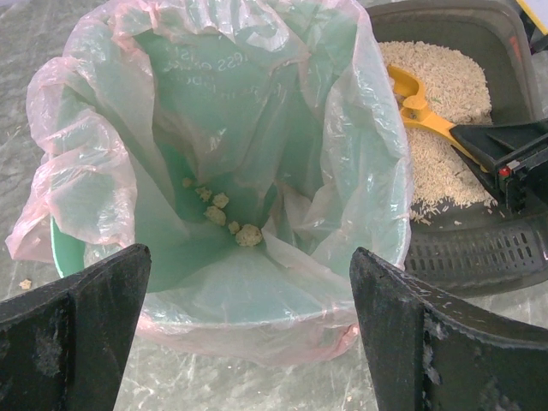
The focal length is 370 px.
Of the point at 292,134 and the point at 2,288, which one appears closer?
the point at 292,134

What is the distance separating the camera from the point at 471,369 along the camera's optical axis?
0.210 feet

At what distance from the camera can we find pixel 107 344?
108 mm

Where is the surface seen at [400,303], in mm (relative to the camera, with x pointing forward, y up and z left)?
(95, -25, -32)

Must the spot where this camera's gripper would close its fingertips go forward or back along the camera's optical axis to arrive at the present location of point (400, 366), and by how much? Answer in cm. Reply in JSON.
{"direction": "back", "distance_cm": 5.3}

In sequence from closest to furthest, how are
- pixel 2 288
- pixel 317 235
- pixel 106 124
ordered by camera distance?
pixel 106 124
pixel 317 235
pixel 2 288

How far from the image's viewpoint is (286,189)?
1.391 ft

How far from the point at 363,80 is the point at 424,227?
0.970 feet

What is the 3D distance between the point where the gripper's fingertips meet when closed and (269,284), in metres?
0.099

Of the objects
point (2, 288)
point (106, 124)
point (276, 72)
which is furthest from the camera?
point (2, 288)

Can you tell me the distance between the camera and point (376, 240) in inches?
9.05

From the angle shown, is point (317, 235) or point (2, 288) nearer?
point (317, 235)

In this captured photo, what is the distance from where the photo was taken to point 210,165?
40.8 centimetres

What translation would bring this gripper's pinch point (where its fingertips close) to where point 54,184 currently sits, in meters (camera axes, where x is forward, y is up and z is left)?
(0.061, 0.031, 0.117)

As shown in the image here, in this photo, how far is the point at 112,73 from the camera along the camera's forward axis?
0.783ft

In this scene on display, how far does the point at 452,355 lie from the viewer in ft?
0.230

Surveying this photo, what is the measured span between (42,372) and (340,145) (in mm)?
244

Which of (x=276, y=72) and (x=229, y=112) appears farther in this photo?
(x=229, y=112)

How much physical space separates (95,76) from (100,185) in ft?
0.229

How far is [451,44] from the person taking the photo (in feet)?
1.701

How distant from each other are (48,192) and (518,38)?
542 millimetres

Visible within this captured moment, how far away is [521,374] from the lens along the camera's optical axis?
0.173 ft

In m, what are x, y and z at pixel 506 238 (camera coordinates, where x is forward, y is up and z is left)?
(0.416, -0.037, -0.258)

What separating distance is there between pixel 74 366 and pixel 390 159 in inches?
7.62

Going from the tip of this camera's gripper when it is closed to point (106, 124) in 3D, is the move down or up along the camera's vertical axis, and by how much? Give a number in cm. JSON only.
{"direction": "up", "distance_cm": 7.1}

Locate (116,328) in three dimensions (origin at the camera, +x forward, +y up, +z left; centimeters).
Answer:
(11.4, -3.9, 5.0)

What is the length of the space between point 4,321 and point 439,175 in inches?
19.98
